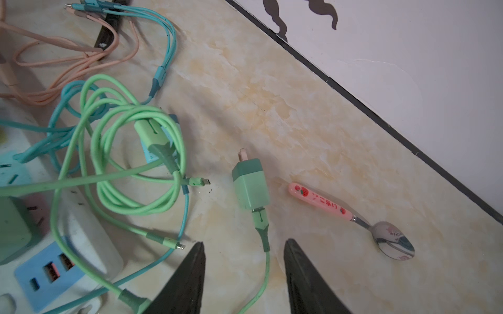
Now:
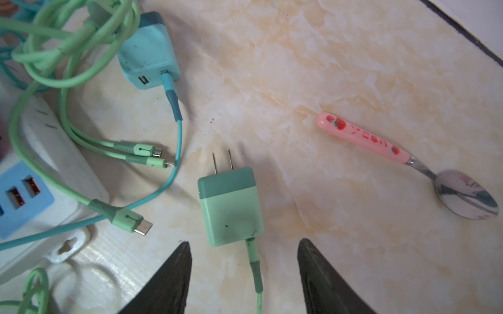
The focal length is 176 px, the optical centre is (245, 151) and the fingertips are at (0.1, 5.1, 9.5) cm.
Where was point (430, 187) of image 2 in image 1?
[370, 237]
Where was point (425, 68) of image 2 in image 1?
[357, 147]
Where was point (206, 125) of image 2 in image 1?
[206, 195]
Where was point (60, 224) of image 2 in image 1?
[94, 289]
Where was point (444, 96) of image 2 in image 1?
[372, 167]
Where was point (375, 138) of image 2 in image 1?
[328, 202]
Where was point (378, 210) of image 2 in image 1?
[336, 257]
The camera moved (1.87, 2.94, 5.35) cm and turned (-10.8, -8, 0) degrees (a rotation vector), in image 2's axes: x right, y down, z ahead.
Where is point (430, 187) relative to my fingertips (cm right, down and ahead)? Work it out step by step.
Match in image 1: (370, 237)
Lens distortion: small
Corrected for the turn = (370, 237) rotated by (10.8, 8, 0) degrees = (400, 206)
Shift in x = 400 - 430 = -30 px
Pixels from centre = 400 - 245 = 155 px
Depth = (focal length * move right - pixels from centre * move ahead) / shift = (176 * 1.87 - 155 * 5.35) / (-30) = (329.12 - 829.25) / (-30) = -500.13 / (-30) = 16.7 cm
Right of the camera ≈ 17.7 cm
Down from the camera ≈ 3.3 cm
From the fingertips = (right, down, depth) - fingertips = (17.7, 3.3, 16.7) - (0.1, 5.1, 9.5) = (17.6, -1.8, 7.2) cm
Would the fingertips close on that exact spot? no
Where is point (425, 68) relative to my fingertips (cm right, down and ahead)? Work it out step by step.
Match in image 1: (357, 147)
Lens distortion: small, but non-square pixels can throw off triangulation
Depth by eye ≈ 19.1 cm
Right of the camera ≈ 19.6 cm
Down from the camera ≈ -8.4 cm
From the fingertips = (right, down, depth) - fingertips = (19.6, -8.4, 19.1) - (0.1, 5.1, 9.5) = (19.5, -13.5, 9.6) cm
Would the fingertips close on that exact spot? no
